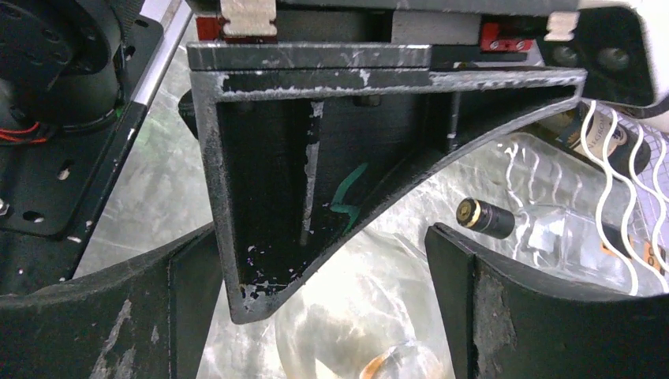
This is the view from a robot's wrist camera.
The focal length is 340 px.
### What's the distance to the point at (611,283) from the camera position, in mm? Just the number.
334

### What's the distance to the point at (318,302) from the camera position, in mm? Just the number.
272

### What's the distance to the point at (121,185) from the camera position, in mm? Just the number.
247

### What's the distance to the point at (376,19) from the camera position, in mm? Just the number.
79

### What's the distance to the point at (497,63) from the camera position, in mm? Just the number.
100

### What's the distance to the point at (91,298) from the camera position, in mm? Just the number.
67

